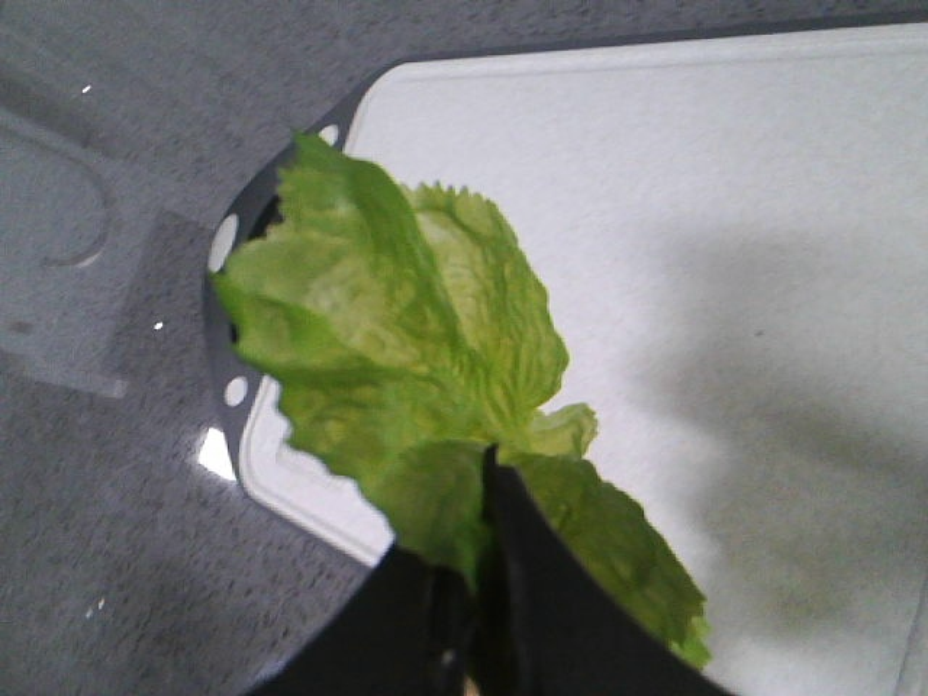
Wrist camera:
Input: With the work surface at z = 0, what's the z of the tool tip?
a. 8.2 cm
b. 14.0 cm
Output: b.
